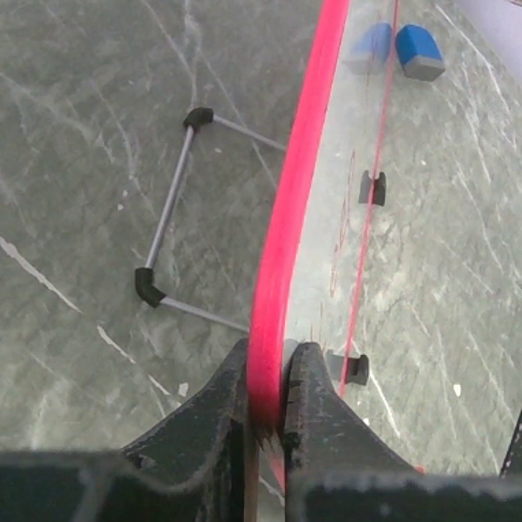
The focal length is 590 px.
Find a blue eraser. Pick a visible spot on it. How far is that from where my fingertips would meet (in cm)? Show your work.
Where the fingertips would meet: at (278, 353), depth ≈ 14.9 cm
Blue eraser: at (418, 54), depth ≈ 57.9 cm
Forward = object depth − fingertip depth = 57.9 − 14.9 = 43.0 cm
Right of the fingertips ≈ 12.0 cm
Down from the fingertips ≈ -24.3 cm
Straight-line distance = √(forward² + right² + down²) = √(43.0² + 12.0² + (-24.3)²) = 50.8 cm
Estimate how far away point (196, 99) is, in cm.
42.7
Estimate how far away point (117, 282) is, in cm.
35.1
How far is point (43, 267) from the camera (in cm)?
33.0
